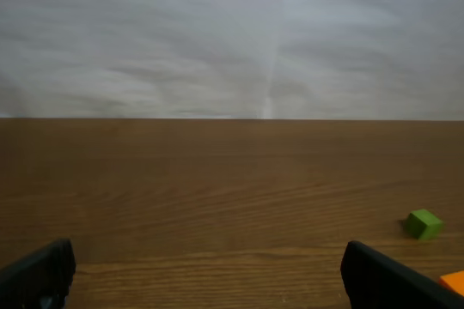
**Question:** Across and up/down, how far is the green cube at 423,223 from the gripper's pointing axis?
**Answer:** 10.6 inches to the right / 6.2 inches down.

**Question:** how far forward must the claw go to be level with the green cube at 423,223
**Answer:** 8.3 inches.

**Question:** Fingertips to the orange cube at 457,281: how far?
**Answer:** 13.8 inches.

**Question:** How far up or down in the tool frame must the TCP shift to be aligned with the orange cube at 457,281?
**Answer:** 7.0 inches down.

